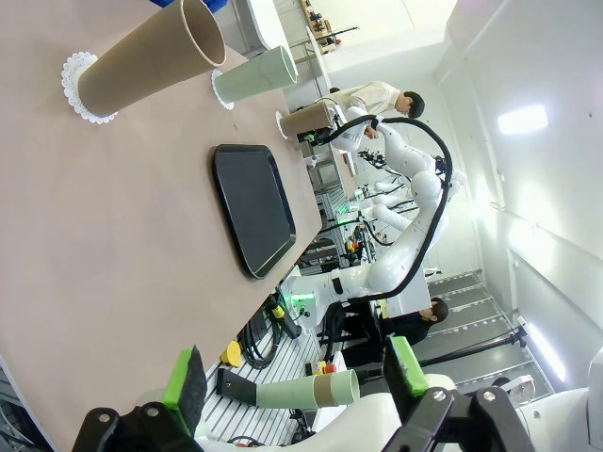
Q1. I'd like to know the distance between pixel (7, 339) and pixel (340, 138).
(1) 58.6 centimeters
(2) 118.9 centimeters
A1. (2)

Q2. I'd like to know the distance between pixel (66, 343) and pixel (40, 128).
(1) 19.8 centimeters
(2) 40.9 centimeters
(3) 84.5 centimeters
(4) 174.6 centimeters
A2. (1)

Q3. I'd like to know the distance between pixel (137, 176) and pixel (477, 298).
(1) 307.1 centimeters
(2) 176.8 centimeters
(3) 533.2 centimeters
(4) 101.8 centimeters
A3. (3)

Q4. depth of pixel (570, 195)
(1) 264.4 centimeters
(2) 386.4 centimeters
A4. (1)

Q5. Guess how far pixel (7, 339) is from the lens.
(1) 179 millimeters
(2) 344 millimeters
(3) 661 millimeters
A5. (1)

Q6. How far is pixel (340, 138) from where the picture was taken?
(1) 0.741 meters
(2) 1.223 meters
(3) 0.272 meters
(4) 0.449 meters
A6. (2)

